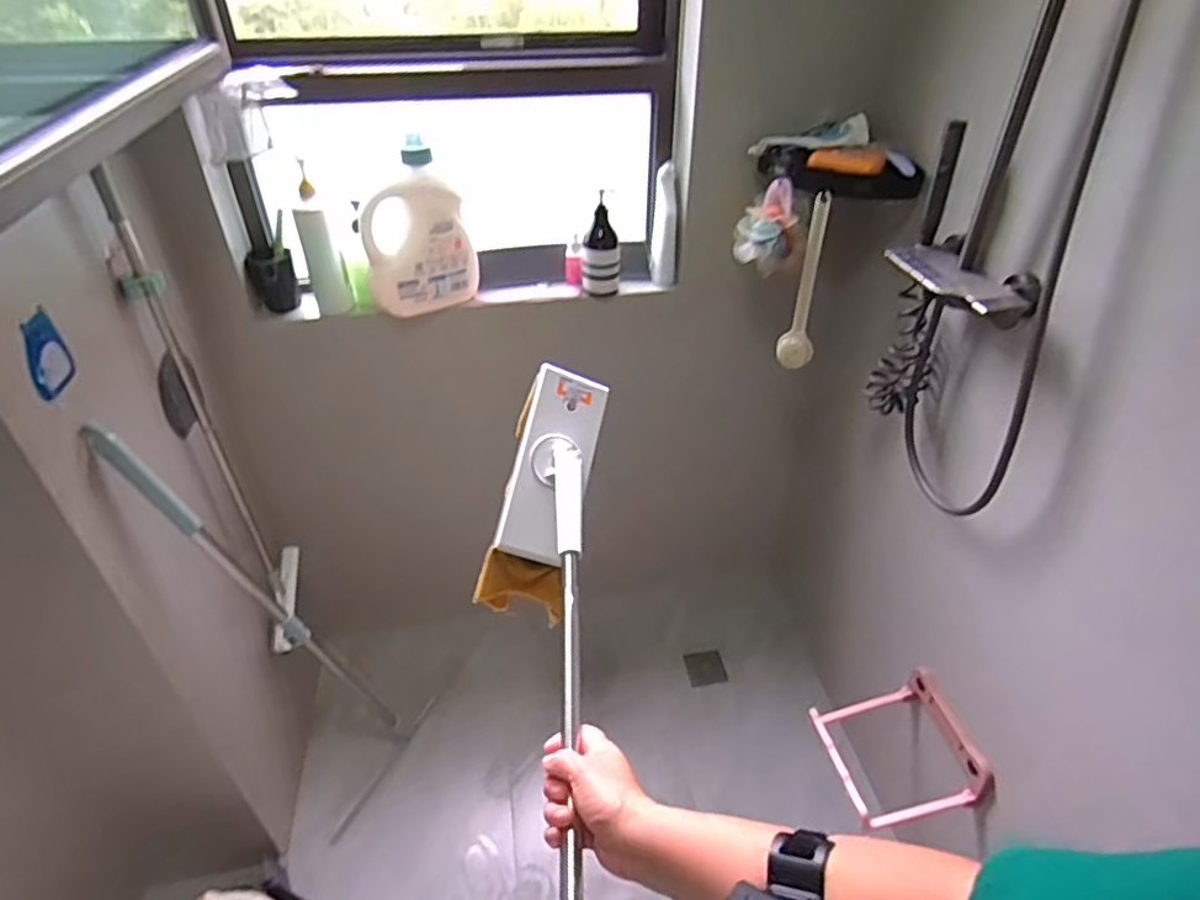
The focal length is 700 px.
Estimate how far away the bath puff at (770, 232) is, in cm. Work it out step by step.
Edge pixels: (786, 177), (741, 264)
Real size ≈ 17.9 cm
Apparent size = √((786 - 741)² + (264 - 177)²) = 98 px
Depth = focal length × real size / apparent size = 700 × 17.9 / 98 = 127.9 cm
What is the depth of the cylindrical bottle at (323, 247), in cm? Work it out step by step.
Edge pixels: (297, 158), (338, 315)
Real size ≈ 30.0 cm
Apparent size = √((338 - 297)² + (315 - 158)²) = 162 px
Depth = focal length × real size / apparent size = 700 × 30.0 / 162 = 129.6 cm
